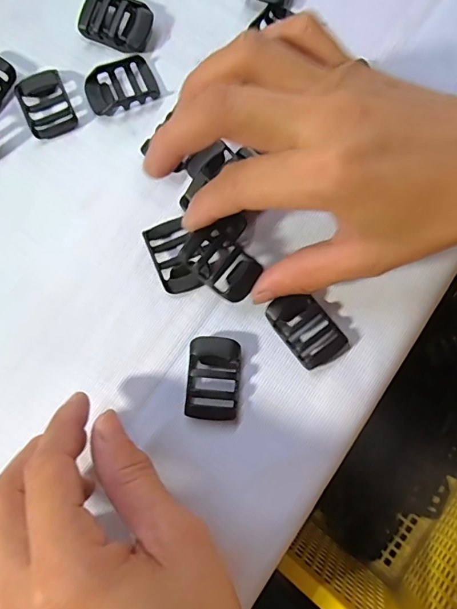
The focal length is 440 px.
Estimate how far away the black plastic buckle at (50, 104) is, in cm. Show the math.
Opposite edges: (32, 74), (58, 136)
Real span ≈ 3.7 cm
Span in pixels = √((58 - 32)² + (136 - 74)²) = 67 px
Depth = focal length · real span / span in pixels = 440 · 3.7 / 67 = 24.3 cm
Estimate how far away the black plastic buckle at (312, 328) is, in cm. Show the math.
Opposite edges: (281, 297), (332, 361)
Real span ≈ 4.0 cm
Span in pixels = √((332 - 281)² + (361 - 297)²) = 82 px
Depth = focal length · real span / span in pixels = 440 · 4.0 / 82 = 21.5 cm
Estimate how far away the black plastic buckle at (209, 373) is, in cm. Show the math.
Opposite edges: (217, 336), (209, 420)
Real span ≈ 4.0 cm
Span in pixels = √((217 - 209)² + (420 - 336)²) = 84 px
Depth = focal length · real span / span in pixels = 440 · 4.0 / 84 = 21.0 cm
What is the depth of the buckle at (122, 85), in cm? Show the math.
Opposite edges: (86, 96), (154, 75)
Real span ≈ 3.9 cm
Span in pixels = √((154 - 86)² + (96 - 75)²) = 71 px
Depth = focal length · real span / span in pixels = 440 · 3.9 / 71 = 24.2 cm
